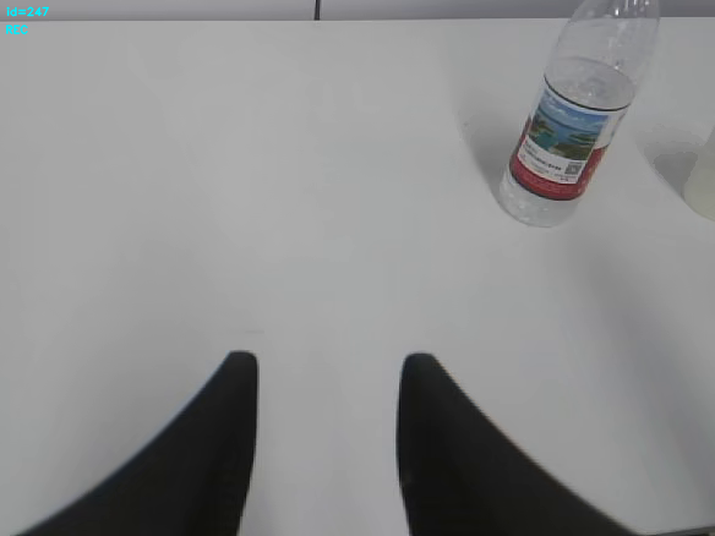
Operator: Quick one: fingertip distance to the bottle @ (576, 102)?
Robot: 355 millimetres
